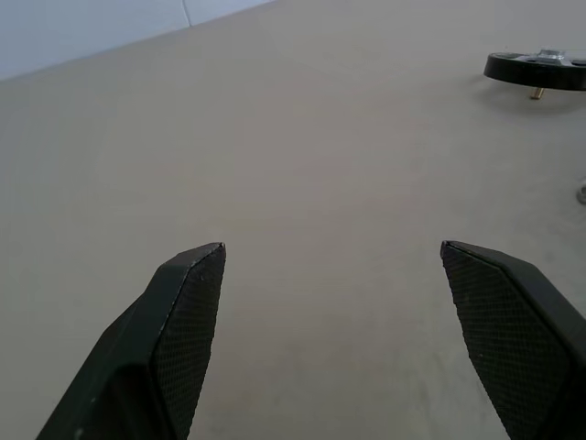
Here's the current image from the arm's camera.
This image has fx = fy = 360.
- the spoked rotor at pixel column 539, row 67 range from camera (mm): 230
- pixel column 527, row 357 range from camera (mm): 65
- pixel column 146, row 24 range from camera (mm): 531
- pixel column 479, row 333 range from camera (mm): 82
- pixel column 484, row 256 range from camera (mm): 81
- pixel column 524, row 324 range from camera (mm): 65
